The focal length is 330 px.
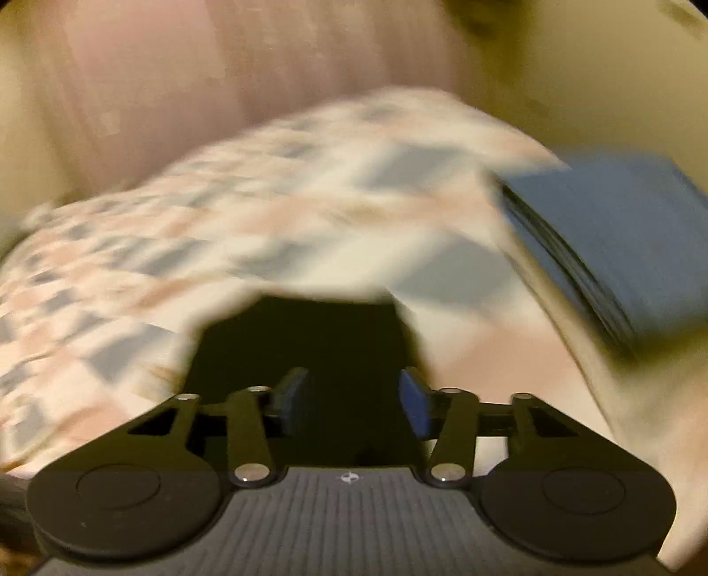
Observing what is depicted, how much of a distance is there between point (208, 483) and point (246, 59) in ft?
6.35

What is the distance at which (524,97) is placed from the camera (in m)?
1.53

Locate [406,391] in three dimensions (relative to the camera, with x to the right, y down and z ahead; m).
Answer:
(0.019, 0.031, 0.111)

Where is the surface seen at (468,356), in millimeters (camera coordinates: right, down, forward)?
(101, 48, 277)

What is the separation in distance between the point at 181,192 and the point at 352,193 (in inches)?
24.63

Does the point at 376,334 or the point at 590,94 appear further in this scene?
the point at 590,94

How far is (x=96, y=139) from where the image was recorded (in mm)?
1450

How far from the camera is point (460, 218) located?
1.367 feet

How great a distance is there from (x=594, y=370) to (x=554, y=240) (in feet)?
0.35

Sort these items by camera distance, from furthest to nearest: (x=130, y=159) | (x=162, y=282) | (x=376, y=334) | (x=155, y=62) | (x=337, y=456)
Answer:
(x=130, y=159), (x=155, y=62), (x=162, y=282), (x=376, y=334), (x=337, y=456)

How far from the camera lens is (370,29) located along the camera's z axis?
1.31 metres

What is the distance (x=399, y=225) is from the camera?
43.9 cm

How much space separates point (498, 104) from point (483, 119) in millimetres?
1463

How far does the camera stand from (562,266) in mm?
230

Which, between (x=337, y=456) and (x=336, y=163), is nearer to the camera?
(x=337, y=456)

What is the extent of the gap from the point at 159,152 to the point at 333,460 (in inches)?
82.85

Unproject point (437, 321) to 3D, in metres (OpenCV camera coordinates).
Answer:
(0.081, 0.018, 0.311)

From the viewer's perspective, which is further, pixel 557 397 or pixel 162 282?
pixel 162 282

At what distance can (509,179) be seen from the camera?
0.926ft

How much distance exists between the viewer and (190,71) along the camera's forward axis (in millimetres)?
1340

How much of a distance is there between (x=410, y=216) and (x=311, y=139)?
566 mm

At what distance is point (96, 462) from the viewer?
46 mm

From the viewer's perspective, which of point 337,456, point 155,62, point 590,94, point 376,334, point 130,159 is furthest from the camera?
point 130,159
